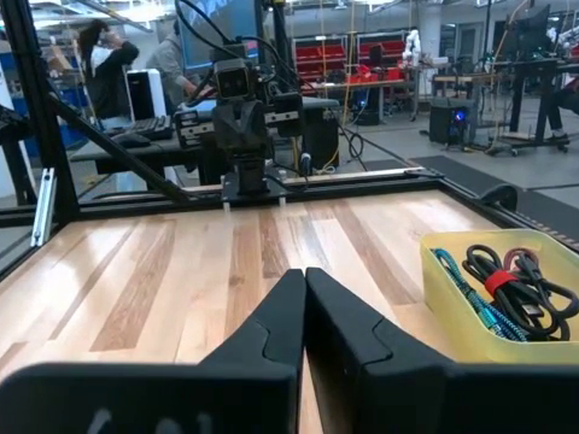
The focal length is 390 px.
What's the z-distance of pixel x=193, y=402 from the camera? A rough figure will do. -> About 3 centimetres from the camera.
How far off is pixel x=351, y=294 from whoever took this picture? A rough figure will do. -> I'd say 9 centimetres.
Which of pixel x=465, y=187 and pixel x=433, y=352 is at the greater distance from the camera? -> Pixel x=465, y=187 is further.
